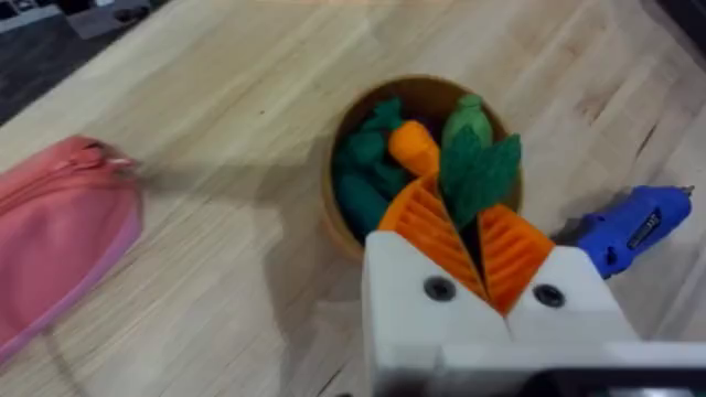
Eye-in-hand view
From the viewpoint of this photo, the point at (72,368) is 28.7 cm away.
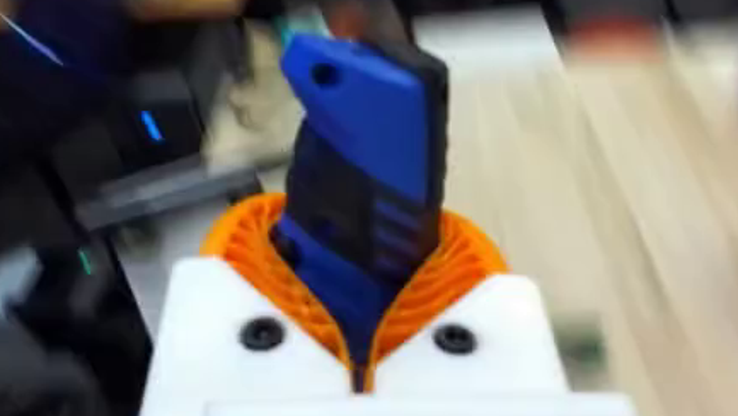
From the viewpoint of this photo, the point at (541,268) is 64.7 cm away.
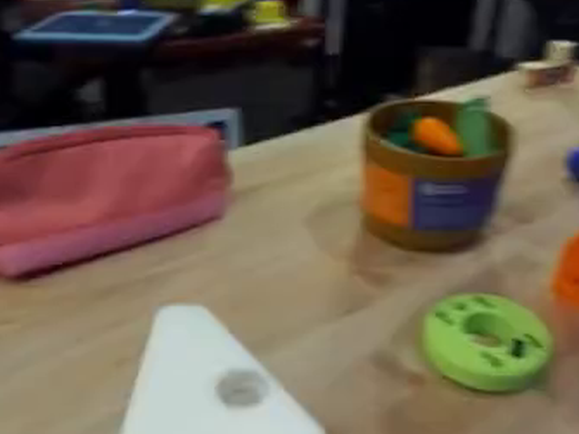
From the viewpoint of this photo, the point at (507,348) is 42.7 cm away.
